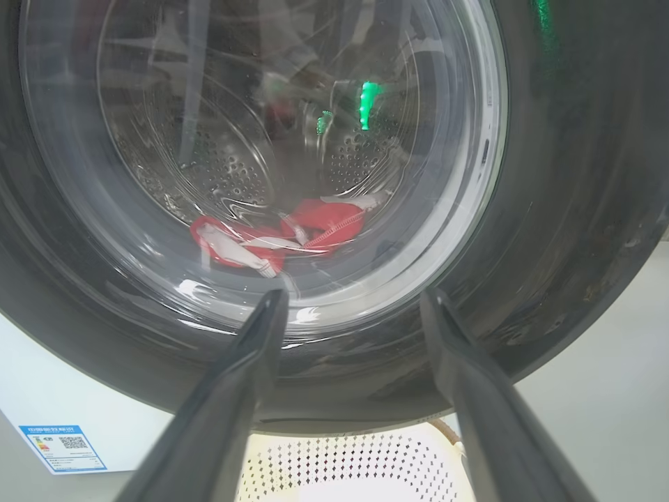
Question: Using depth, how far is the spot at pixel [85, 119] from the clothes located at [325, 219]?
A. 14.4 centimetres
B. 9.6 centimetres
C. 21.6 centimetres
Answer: C

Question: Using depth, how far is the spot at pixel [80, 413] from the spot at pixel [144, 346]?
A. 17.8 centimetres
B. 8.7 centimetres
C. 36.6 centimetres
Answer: A

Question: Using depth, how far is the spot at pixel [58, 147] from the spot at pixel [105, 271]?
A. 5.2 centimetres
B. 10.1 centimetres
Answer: B

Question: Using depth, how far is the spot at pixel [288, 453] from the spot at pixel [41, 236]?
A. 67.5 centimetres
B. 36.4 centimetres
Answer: B

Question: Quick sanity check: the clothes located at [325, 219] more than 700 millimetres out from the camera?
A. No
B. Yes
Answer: A

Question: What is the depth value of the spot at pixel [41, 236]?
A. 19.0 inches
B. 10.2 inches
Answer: B

